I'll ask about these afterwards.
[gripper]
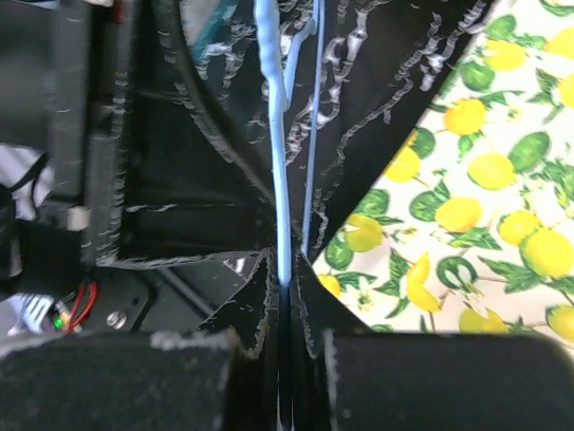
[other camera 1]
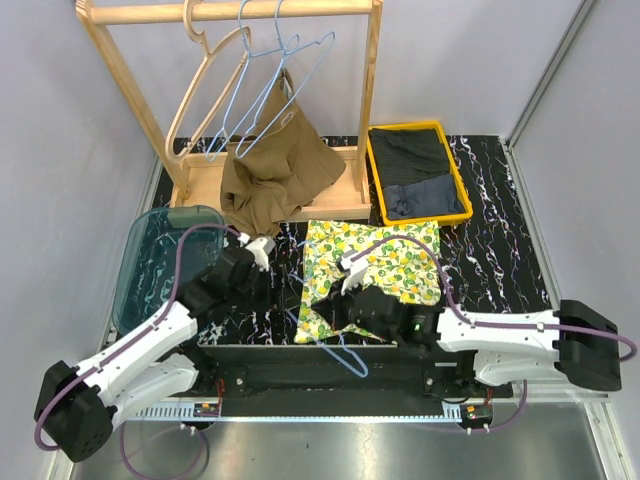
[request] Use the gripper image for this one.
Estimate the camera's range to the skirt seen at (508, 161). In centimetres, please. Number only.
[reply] 21.0
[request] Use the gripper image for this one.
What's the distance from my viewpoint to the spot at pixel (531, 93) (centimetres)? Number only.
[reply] 21.5
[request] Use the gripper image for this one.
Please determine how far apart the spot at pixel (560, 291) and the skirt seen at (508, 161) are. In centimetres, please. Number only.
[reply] 6.8
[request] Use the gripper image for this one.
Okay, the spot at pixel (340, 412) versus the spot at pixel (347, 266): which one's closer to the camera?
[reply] spot at pixel (340, 412)
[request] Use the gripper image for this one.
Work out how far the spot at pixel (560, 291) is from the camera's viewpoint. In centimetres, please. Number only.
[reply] 18.6
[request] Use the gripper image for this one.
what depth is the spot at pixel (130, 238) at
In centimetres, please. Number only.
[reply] 15.3
